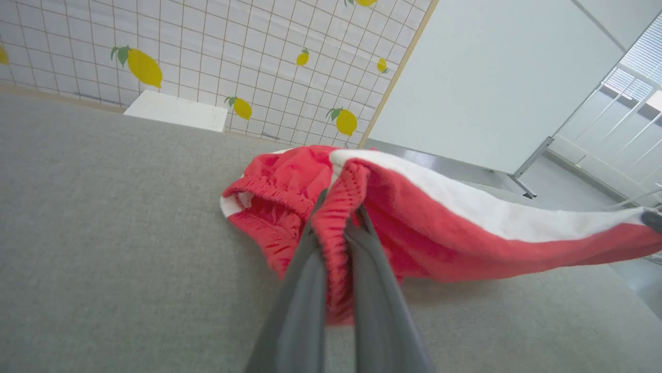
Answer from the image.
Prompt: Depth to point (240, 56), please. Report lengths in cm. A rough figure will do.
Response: 66 cm or so.

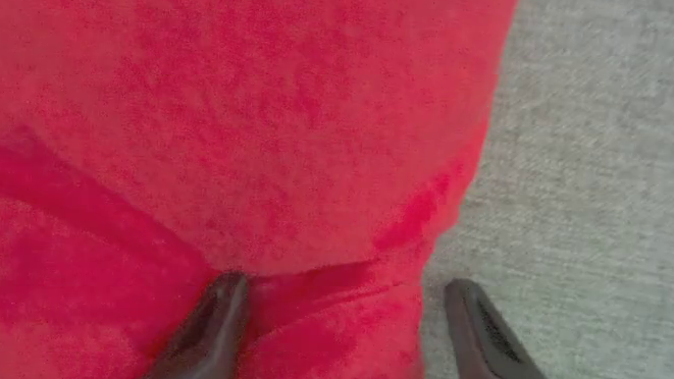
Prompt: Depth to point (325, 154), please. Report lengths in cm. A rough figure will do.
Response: 9 cm or so.

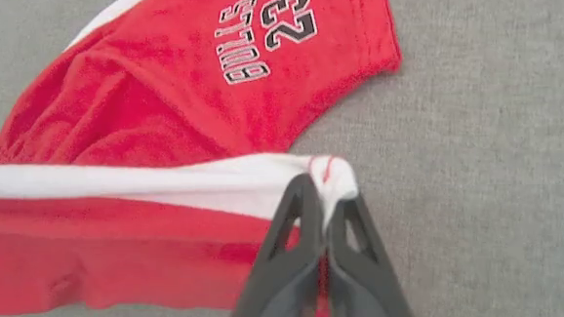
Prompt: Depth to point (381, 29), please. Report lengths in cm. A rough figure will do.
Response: 24 cm or so.

